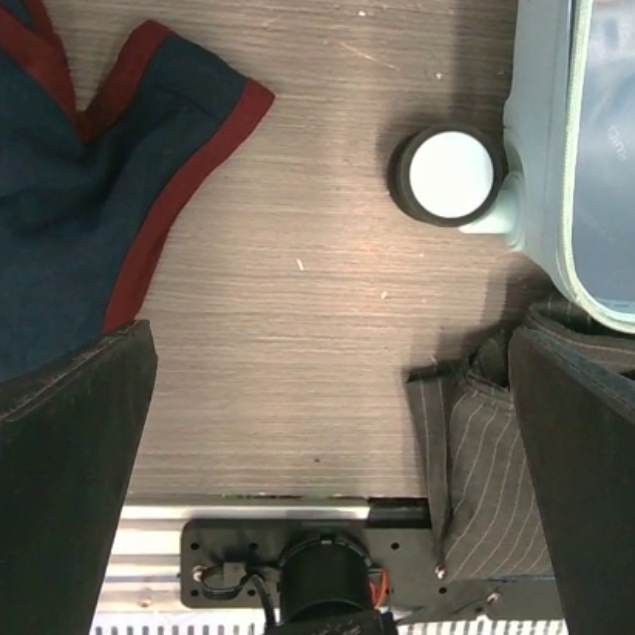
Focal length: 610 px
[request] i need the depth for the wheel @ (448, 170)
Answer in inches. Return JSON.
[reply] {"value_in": 12.4}
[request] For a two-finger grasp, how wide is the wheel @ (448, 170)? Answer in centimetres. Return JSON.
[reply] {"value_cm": 5.9}
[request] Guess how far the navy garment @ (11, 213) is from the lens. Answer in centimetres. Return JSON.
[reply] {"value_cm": 29.4}
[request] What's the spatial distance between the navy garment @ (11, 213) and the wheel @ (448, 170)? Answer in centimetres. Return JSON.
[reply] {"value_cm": 21.9}
